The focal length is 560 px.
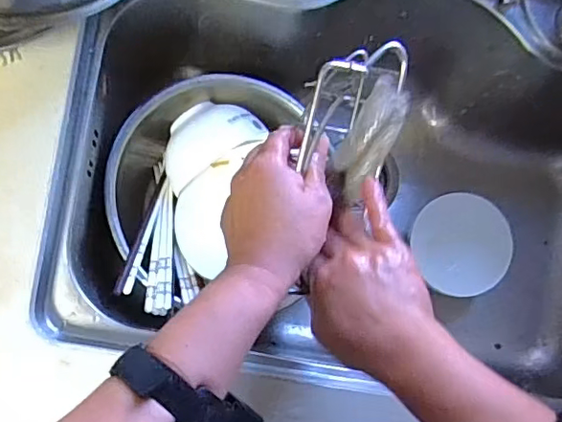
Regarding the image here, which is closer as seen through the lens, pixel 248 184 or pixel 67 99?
pixel 248 184

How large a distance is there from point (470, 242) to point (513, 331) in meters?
0.156

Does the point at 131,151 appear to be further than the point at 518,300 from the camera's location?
No

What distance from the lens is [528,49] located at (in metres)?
0.648

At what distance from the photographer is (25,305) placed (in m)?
0.481

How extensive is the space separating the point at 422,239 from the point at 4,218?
50.4 centimetres

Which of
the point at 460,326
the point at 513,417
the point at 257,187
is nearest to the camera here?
the point at 513,417

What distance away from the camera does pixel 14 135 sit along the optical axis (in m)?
0.502

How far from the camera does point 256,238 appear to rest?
14.98 inches

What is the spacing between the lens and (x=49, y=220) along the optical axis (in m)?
0.512

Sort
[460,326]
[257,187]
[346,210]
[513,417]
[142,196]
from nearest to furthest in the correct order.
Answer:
[513,417] < [257,187] < [346,210] < [142,196] < [460,326]

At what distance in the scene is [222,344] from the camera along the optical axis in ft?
1.106

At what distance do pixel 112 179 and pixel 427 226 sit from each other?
1.330 feet

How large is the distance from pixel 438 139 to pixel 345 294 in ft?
1.628

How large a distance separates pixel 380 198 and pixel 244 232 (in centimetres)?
10.9

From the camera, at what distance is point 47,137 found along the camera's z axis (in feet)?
1.658

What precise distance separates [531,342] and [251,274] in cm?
56.0

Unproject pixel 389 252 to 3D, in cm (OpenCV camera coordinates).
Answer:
(7.7, 3.2, 40.6)

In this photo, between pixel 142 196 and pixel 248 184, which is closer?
pixel 248 184

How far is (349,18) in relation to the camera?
2.223 feet

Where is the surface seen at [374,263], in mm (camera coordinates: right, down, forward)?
(65, 39, 395)

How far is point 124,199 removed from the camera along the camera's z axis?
0.686 meters

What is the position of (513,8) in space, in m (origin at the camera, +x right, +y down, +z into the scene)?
(0.241, -0.205, 0.638)
